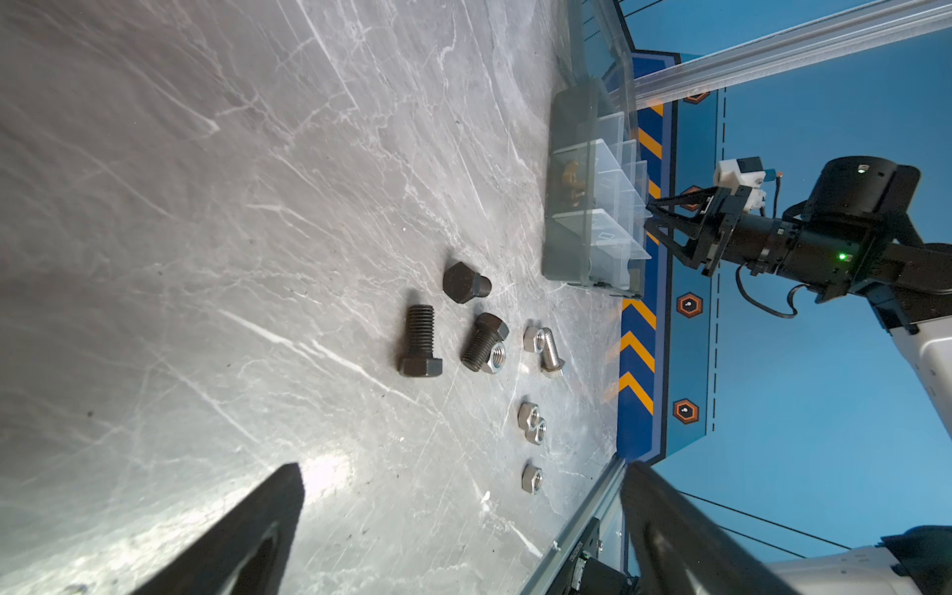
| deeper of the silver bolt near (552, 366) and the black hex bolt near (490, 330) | the silver bolt |
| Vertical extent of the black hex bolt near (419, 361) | 2.4 cm |
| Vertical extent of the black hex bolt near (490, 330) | 2.3 cm |
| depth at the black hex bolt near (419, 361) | 19.1 cm |
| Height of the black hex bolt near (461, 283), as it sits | 2.3 cm |
